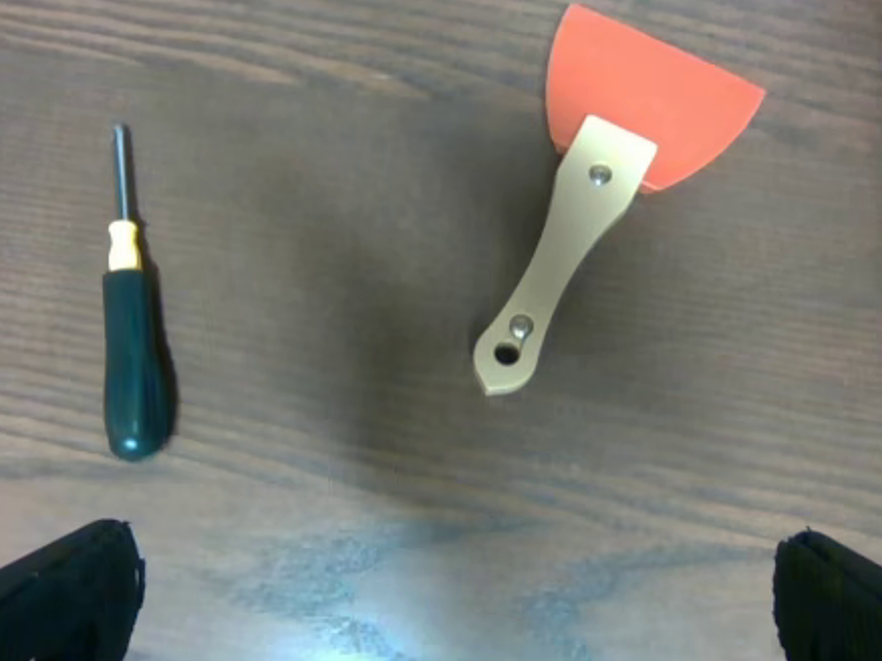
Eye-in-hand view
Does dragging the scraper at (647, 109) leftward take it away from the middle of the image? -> No.
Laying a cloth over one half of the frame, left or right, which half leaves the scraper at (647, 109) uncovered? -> Left.
